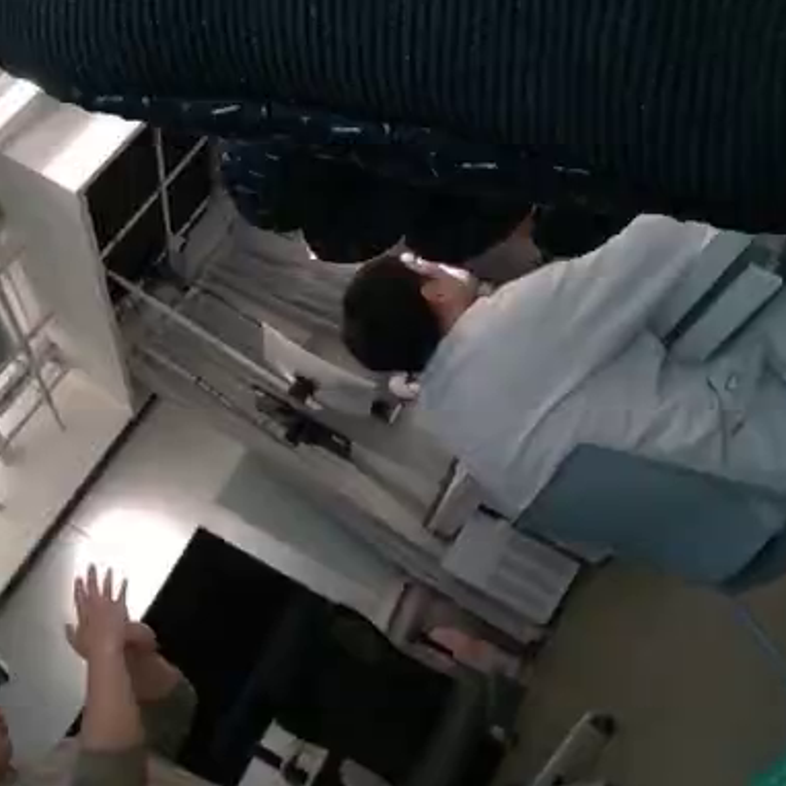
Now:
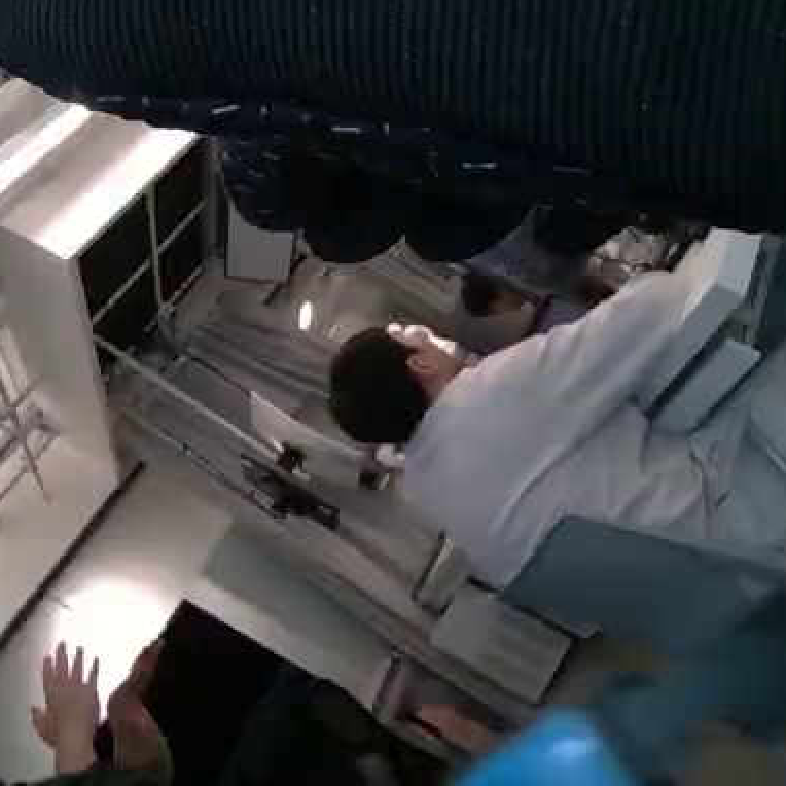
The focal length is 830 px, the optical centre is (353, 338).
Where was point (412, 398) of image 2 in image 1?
[426, 325]
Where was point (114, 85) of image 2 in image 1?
on the gripper
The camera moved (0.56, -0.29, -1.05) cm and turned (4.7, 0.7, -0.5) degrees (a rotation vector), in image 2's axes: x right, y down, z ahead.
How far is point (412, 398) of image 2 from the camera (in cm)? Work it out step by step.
In image 1: (426, 325)
Lens distortion: small
With the camera's turn undone = (426, 325) rotated by (-4.7, -0.7, 0.5) degrees = (416, 394)
Parallax in x = 416 - 412 = 4 px, too small to triangulate
Depth by eye ≈ 123.8 cm
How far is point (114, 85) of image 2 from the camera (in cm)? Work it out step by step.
In image 1: it moves with the camera, so can't triangulate
Depth by eye ≈ 8.1 cm
